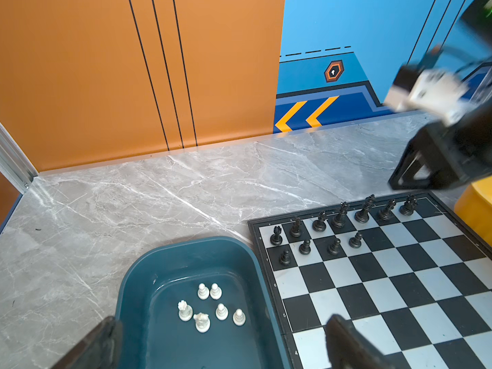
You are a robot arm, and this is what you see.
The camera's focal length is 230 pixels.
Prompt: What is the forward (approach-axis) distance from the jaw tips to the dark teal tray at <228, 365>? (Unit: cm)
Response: Roughly 9.1 centimetres ahead of the tips.

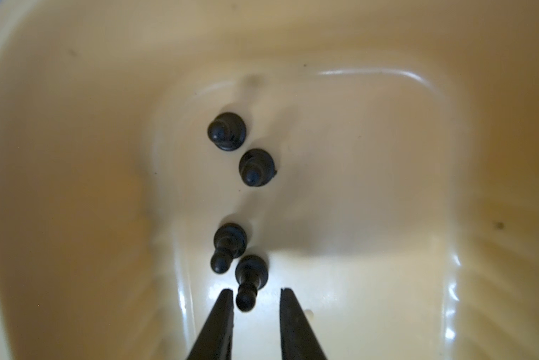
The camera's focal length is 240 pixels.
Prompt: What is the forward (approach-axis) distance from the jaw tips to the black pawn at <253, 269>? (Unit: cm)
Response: Roughly 1.5 centimetres ahead of the tips.

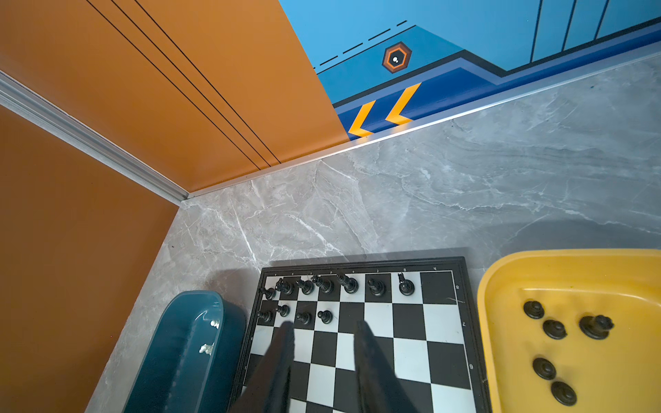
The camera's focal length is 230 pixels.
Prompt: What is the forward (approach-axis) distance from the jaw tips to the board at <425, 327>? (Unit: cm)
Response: Roughly 10.8 centimetres ahead of the tips.

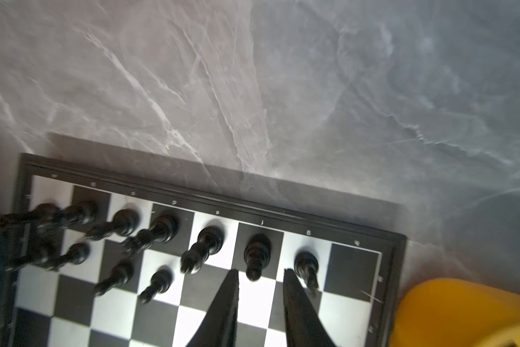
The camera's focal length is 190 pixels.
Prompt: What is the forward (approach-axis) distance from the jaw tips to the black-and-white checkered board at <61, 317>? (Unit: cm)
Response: Roughly 3.3 centimetres ahead of the tips.

